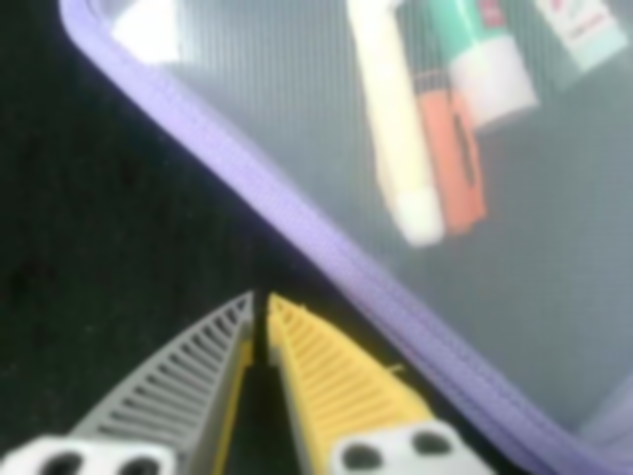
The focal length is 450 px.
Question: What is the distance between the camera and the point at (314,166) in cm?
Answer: 14.7 centimetres.

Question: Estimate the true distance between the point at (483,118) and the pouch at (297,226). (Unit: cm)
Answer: 7.0 centimetres.

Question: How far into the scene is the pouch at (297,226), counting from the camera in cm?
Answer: 13.9 centimetres.

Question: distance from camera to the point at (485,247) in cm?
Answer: 14.3 centimetres.

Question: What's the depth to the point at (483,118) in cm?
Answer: 14.7 centimetres.

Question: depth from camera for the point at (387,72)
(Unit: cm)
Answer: 14.9 centimetres.

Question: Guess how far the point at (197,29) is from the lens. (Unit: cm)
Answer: 15.3 centimetres.

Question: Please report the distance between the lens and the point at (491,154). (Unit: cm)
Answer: 14.6 centimetres.

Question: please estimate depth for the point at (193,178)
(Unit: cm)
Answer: 14.9 centimetres.

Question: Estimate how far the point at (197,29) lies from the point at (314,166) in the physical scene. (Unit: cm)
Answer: 6.2 centimetres.

